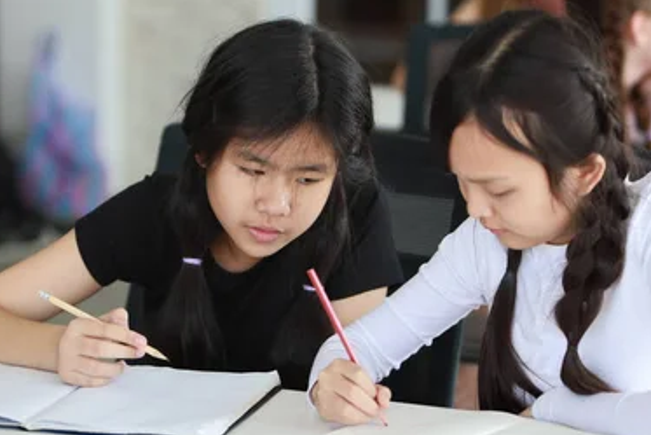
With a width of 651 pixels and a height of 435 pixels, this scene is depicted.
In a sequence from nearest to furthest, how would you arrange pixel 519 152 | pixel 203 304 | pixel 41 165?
1. pixel 519 152
2. pixel 203 304
3. pixel 41 165

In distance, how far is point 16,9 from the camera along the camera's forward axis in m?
5.61

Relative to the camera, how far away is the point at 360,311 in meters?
2.12

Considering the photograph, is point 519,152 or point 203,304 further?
point 203,304

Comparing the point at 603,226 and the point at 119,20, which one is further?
the point at 119,20

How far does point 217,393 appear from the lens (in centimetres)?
181

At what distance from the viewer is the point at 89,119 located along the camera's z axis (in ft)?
18.3

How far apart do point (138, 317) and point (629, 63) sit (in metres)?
1.36

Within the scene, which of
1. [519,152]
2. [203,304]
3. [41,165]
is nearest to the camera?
[519,152]

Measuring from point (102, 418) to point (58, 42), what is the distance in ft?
13.1

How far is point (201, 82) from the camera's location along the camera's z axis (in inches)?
79.2

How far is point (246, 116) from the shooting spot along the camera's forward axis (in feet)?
6.45

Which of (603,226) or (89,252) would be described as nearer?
(603,226)

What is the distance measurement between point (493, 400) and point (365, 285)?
28 cm

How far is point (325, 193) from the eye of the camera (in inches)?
79.1

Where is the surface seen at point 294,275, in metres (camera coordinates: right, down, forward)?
(-0.04, 0.07, 2.14)

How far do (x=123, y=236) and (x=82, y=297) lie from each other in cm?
10

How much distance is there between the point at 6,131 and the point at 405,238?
12.1 feet

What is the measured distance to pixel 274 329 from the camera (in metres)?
2.14

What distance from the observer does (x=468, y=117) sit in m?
1.74

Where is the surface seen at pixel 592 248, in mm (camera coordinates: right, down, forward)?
(284, 33, 1775)

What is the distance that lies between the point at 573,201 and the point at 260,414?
0.40 m

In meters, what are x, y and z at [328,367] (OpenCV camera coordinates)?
(0.00, 0.16, 1.76)
